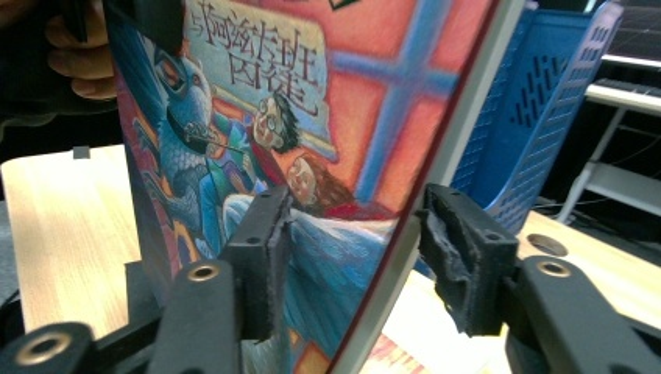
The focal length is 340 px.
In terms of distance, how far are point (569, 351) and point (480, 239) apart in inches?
1.05

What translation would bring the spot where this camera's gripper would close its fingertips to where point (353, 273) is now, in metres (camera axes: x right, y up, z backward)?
(-0.001, -0.021, -0.005)

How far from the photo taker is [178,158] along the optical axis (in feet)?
0.57

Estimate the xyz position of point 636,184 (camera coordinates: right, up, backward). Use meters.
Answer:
(1.419, 0.016, -1.549)

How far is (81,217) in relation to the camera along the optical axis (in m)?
0.38

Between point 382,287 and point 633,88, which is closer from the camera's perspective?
point 382,287

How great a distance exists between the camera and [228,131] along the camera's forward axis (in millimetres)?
145

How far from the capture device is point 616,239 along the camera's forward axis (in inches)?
68.88

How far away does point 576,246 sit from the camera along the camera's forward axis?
45.3cm

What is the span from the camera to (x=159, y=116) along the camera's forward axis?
0.575 ft

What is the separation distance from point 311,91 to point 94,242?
34.1 cm

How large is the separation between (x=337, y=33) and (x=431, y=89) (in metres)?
0.03

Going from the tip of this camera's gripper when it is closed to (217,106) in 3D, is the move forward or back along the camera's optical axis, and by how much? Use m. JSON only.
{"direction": "forward", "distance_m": 0.033}

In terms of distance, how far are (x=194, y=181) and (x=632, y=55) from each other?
1.91 meters

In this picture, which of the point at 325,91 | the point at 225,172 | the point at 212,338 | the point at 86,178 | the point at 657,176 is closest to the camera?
the point at 212,338

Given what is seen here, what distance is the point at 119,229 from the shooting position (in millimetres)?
365

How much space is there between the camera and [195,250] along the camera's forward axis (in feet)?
0.63

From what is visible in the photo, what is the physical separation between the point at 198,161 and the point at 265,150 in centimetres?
4.9

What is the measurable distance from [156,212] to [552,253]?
45.6 cm

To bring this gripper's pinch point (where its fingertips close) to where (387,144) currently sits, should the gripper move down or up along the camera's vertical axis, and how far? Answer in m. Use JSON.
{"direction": "up", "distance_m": 0.022}

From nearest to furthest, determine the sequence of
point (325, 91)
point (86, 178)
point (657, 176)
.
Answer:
point (325, 91) < point (86, 178) < point (657, 176)

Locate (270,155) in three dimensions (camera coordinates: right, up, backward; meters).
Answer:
(-0.023, 0.013, -0.133)

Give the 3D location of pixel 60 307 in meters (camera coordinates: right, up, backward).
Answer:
(-0.219, -0.097, -0.273)

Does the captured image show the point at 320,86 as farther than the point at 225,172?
No

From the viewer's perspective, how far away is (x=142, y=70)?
0.17 metres

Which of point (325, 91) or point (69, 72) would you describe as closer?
point (325, 91)

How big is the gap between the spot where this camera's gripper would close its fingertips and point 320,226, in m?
0.02
